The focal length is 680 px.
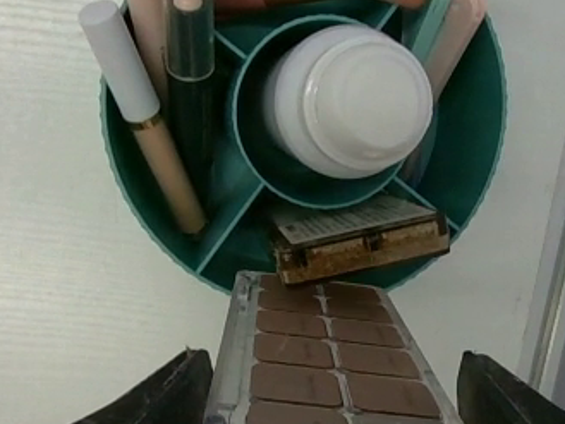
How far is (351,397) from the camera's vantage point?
135 mm

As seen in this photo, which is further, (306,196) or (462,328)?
(462,328)

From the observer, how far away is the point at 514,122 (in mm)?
354

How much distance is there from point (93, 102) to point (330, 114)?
188 mm

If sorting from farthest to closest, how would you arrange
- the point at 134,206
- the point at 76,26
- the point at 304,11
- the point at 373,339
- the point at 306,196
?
1. the point at 76,26
2. the point at 304,11
3. the point at 134,206
4. the point at 306,196
5. the point at 373,339

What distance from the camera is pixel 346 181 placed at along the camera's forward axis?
0.763 ft

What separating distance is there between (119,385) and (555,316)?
251 millimetres

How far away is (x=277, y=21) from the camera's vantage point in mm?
274

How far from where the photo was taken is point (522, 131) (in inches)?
13.98

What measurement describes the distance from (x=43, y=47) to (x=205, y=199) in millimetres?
108

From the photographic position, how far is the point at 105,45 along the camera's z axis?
22.0 cm

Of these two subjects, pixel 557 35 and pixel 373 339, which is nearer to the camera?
pixel 373 339

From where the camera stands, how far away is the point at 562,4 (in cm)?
34.7

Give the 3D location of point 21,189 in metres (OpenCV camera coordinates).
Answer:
(-0.122, -0.010, 0.328)

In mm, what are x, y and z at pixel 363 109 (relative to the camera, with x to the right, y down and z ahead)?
(20, -25, 165)

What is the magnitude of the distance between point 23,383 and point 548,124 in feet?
1.00

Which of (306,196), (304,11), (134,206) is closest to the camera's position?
(306,196)

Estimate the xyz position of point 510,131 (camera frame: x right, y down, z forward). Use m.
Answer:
(0.121, -0.043, 0.354)

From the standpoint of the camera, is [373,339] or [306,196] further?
[306,196]

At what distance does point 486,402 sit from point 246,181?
6.46 inches

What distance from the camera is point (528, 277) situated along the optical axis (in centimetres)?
36.9

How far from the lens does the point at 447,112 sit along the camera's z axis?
0.30 m

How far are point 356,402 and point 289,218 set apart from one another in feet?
0.33
